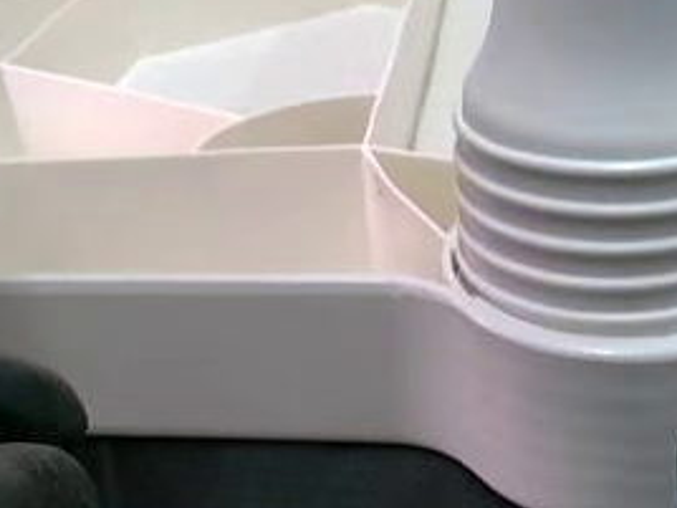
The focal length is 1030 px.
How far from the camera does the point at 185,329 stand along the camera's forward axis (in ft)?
0.50

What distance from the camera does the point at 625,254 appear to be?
0.400ft

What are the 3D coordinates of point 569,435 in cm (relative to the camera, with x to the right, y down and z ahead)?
(3.0, 2.4, 13.3)

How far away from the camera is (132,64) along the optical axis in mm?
336

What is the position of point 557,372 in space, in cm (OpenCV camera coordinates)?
(2.7, 1.5, 12.9)

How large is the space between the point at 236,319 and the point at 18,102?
12.0 centimetres

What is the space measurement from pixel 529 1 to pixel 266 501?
0.264 ft

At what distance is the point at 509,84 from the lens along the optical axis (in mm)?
125

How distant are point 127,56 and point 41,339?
0.19 meters

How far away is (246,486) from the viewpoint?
0.514 feet

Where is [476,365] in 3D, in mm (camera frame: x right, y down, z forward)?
(18, 15, 138)

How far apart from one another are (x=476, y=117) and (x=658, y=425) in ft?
0.15

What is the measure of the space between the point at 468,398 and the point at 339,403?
23mm

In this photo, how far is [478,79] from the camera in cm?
13.0

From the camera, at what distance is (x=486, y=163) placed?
0.13 m

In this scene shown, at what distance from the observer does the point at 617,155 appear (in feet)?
0.39

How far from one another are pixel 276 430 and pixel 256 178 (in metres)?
0.04

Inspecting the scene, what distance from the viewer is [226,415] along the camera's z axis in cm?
16.2
